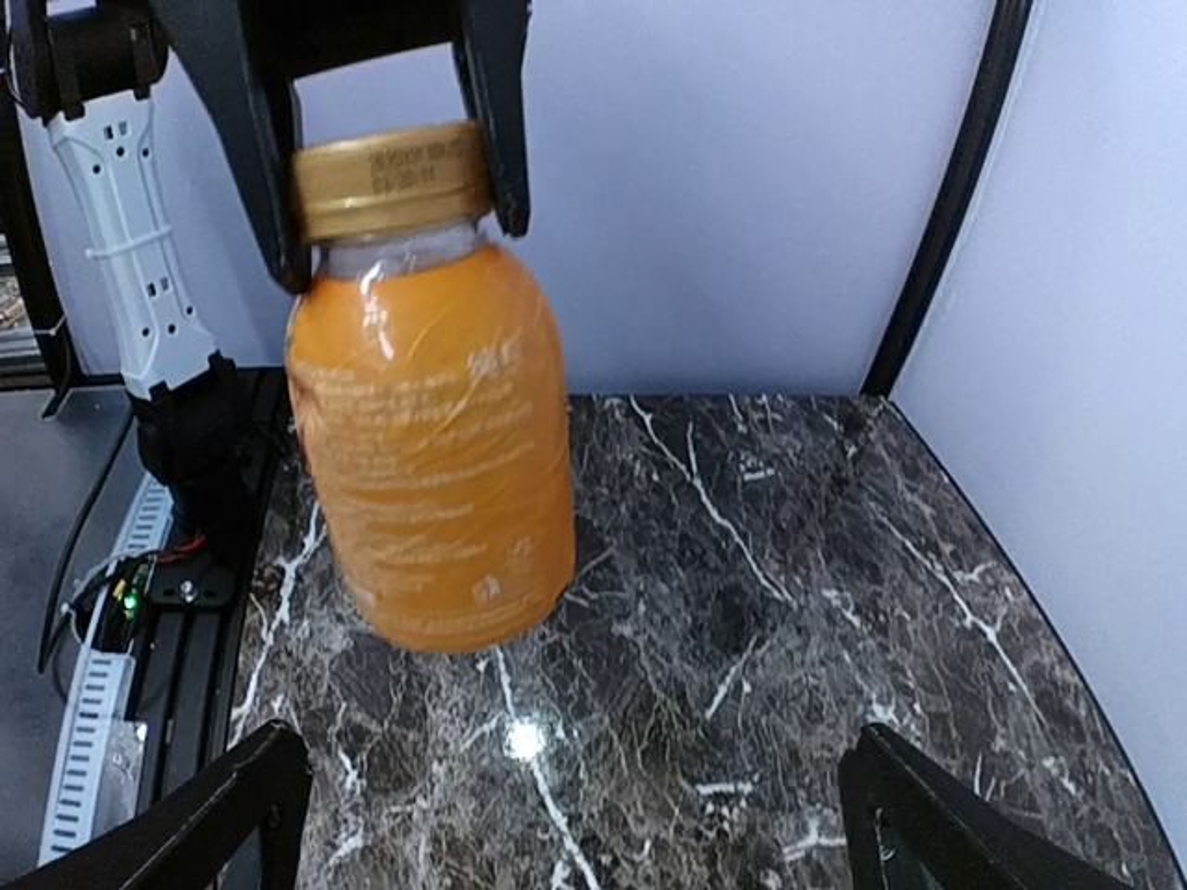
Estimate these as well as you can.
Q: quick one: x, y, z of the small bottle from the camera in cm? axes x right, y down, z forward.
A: (-2.6, -1.4, 10.9)
